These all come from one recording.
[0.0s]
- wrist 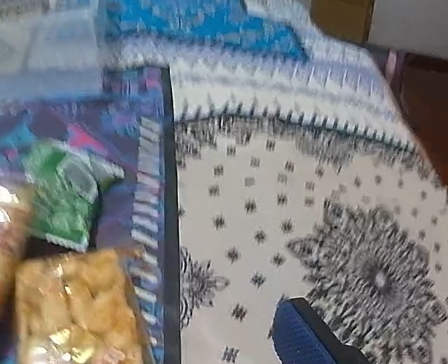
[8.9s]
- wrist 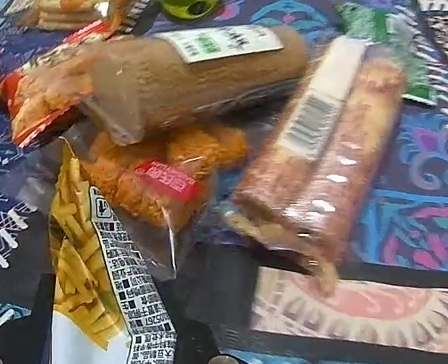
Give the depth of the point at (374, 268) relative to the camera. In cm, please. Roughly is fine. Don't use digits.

fourteen centimetres

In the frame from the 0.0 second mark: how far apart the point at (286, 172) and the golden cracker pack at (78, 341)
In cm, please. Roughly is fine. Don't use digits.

sixteen centimetres

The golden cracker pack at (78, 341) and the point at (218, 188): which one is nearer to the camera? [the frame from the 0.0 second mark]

the golden cracker pack at (78, 341)

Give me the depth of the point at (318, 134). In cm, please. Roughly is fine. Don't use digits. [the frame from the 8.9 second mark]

fourteen centimetres

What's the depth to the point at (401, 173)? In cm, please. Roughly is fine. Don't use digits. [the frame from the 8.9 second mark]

seventeen centimetres

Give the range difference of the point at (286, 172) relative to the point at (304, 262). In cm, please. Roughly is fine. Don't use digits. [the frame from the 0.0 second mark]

five centimetres

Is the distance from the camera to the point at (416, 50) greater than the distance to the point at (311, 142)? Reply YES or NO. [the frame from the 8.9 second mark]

YES

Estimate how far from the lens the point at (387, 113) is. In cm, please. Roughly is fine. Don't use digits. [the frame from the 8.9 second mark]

sixteen centimetres

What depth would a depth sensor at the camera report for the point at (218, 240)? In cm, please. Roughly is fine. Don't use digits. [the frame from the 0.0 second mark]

twenty-one centimetres

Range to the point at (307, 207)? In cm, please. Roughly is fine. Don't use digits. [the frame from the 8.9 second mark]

thirteen centimetres

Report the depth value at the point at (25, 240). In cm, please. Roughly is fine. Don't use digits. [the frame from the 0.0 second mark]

sixteen centimetres

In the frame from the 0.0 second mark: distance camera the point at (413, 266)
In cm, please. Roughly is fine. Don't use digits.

twenty-two centimetres

